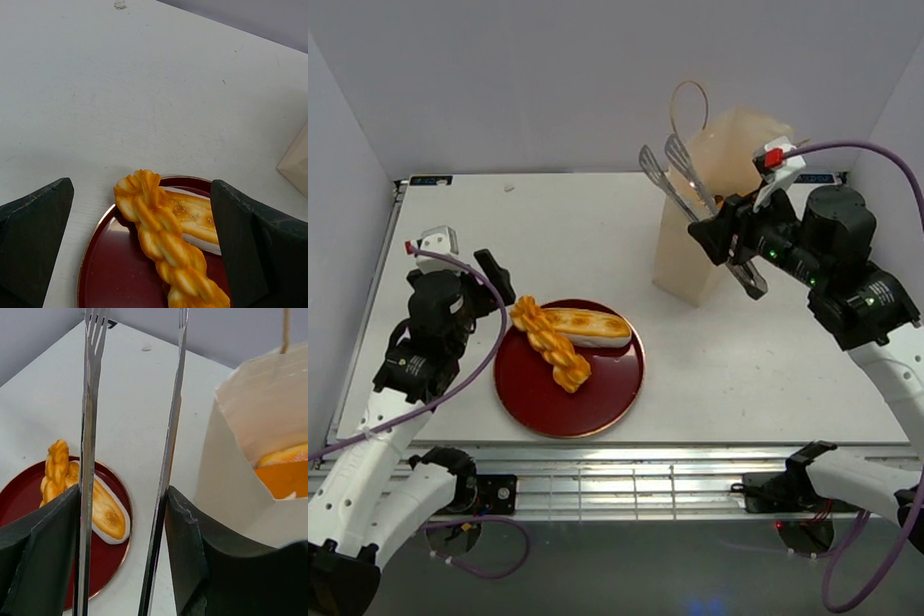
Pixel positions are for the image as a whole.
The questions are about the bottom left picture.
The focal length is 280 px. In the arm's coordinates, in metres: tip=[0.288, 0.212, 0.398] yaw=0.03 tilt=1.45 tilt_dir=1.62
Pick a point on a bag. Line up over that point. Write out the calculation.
Bag: at (249, 448)
Going straight down, the gripper lands at: (165, 587)
Error right in the picture ≈ 0.146 m
Error up in the picture ≈ 0.179 m
Picture right, in the arm's axes = (cos(yaw), sin(yaw)) = (cos(0.03), sin(0.03)) = (1.000, 0.030)
Picture up, in the arm's axes = (-sin(yaw), cos(yaw)) = (-0.030, 1.000)
Move = error right × picture right + error up × picture up = 0.146 × (1.000, 0.030) + 0.179 × (-0.030, 1.000) = (0.141, 0.183) m
New position = tip + move = (0.288, 0.212) + (0.141, 0.183) = (0.429, 0.395) m
Length of the move = √(0.141² + 0.183²) = 0.231 m
Lined up before moving (within 0.02 m)? 0.231 ≥ 0.02, so no
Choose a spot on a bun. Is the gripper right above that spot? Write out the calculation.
Bun: at (294, 454)
Going straight down, the gripper lands at: (165, 587)
Error right in the picture ≈ 0.231 m
Error up in the picture ≈ 0.189 m
Picture right, in the arm's axes = (cos(yaw), sin(yaw)) = (cos(0.03), sin(0.03)) = (1.000, 0.030)
Picture up, in the arm's axes = (-sin(yaw), cos(yaw)) = (-0.030, 1.000)
Move = error right × picture right + error up × picture up = 0.231 × (1.000, 0.030) + 0.189 × (-0.030, 1.000) = (0.225, 0.196) m
New position = tip + move = (0.288, 0.212) + (0.225, 0.196) = (0.513, 0.408) m
Length of the move = √(0.225² + 0.196²) = 0.298 m
Lined up (within 0.02 m)? 0.298 ≥ 0.02, so no
